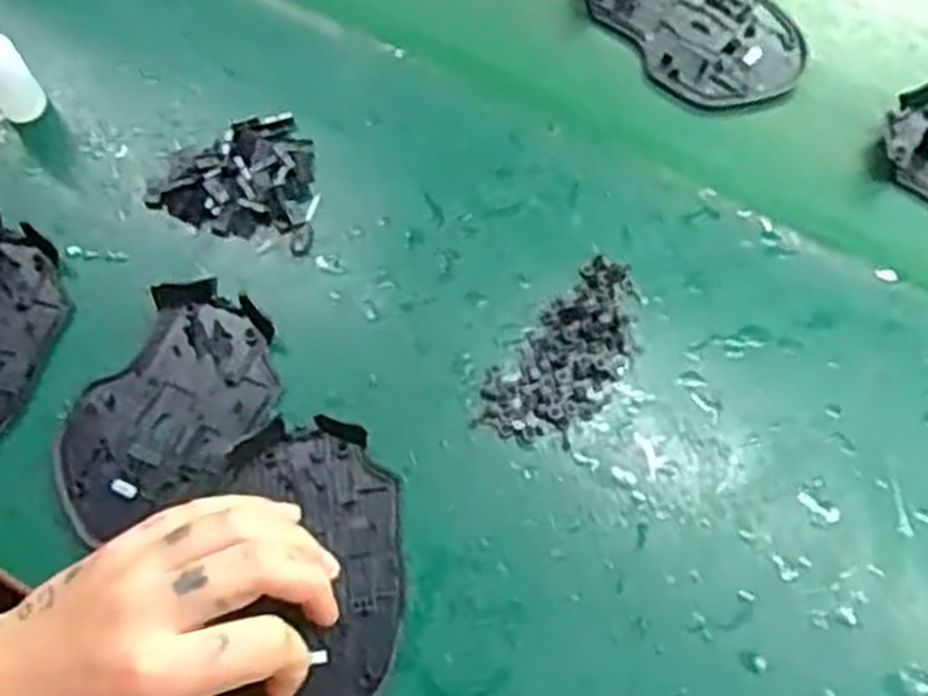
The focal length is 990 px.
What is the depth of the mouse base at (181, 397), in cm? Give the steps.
Edge pixels: (250, 298), (86, 545)
Physical span ≈ 12.6 cm
Span in pixels = √((250 − 86)² + (545 − 298)²) = 296 px
Distance from the camera = focal length × physical span ÷ span in pixels = 990 × 12.6 ÷ 296 = 42.1 cm
